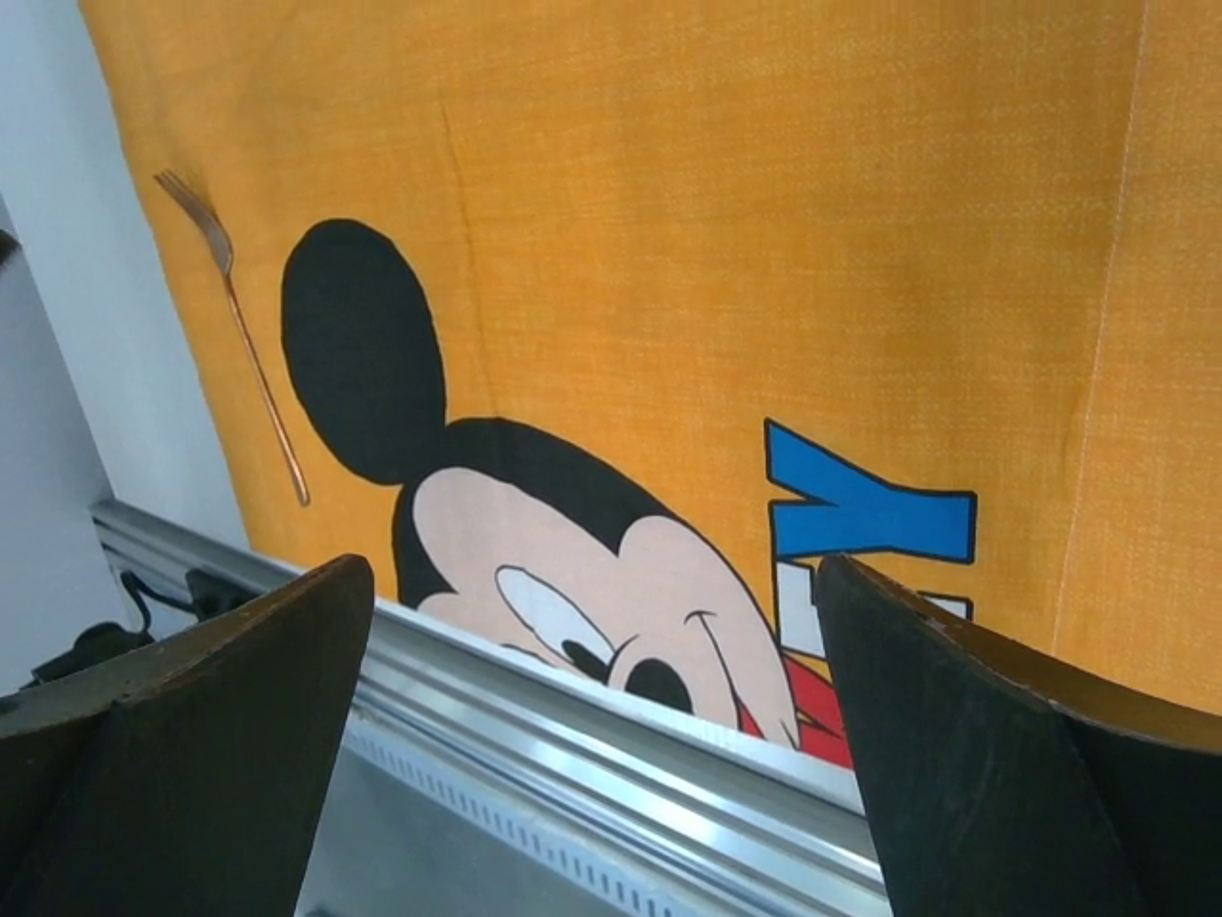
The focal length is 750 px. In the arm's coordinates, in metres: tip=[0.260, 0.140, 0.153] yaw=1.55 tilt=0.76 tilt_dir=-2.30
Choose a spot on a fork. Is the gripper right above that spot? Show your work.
Fork: pixel (197, 209)
Where the gripper would land: (832, 394)
Gap right in the picture: about -0.389 m
Gap up in the picture: about 0.039 m
Picture right, in the arm's axes = (cos(yaw), sin(yaw)) = (cos(1.55), sin(1.55)) = (0.021, 1.000)
Picture up, in the arm's axes = (-sin(yaw), cos(yaw)) = (-1.000, 0.021)
Move = gap right * picture right + gap up * picture up = -0.389 * (0.021, 1.000) + 0.039 * (-1.000, 0.021) = (-0.047, -0.388) m
New position = tip + move = (0.260, 0.140) + (-0.047, -0.388) = (0.213, -0.248) m
Distance to move = sqrt((-0.047)^2 + (-0.388)^2) = 0.391 m
Lined up (within 0.02 m)? 0.391 >= 0.02, so no
